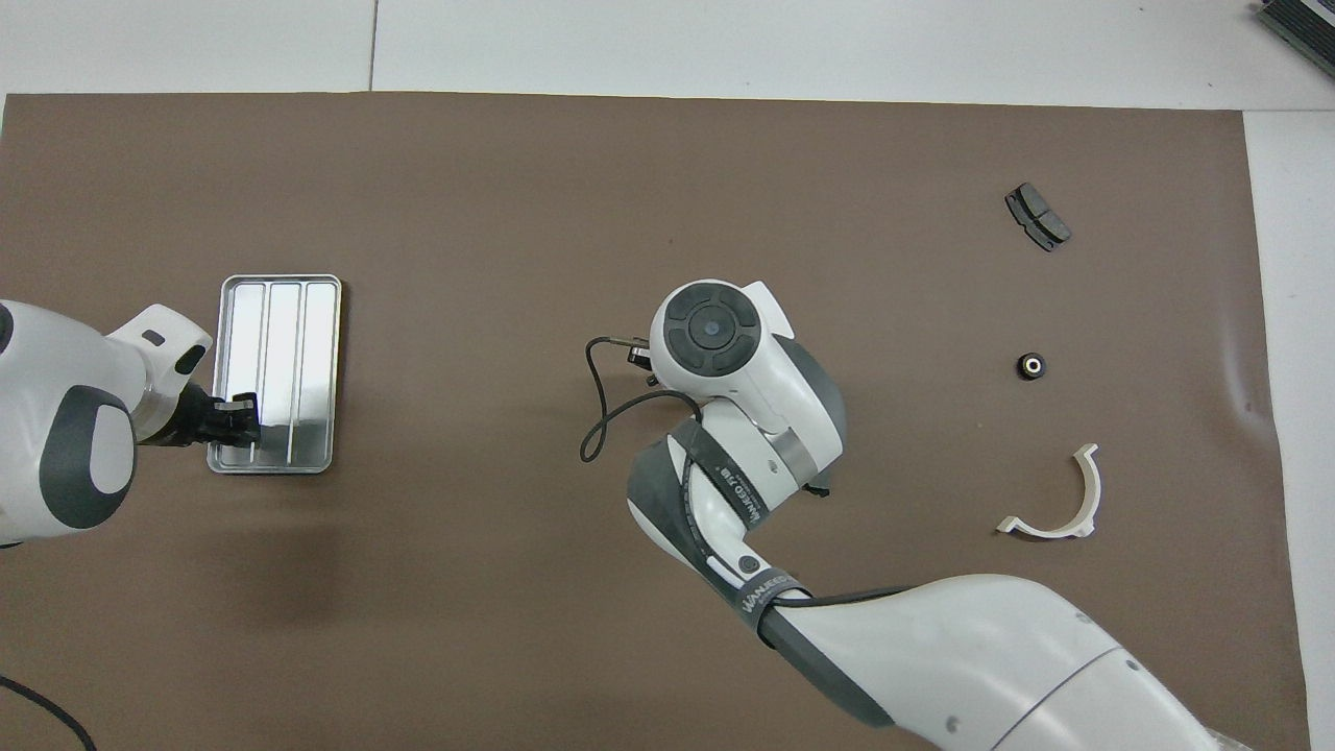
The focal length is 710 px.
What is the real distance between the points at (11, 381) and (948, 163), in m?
0.971
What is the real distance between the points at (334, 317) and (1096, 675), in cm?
84.5
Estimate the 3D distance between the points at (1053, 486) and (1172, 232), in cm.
36.3
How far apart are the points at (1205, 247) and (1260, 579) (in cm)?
40.9
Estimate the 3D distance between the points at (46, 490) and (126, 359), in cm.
14.2
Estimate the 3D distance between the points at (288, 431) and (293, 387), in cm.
5.3
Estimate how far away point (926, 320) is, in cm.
89.4
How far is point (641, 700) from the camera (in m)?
0.826
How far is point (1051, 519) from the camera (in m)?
0.856
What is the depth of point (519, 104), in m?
0.927
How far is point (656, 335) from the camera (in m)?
0.529
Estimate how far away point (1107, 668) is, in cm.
36.5
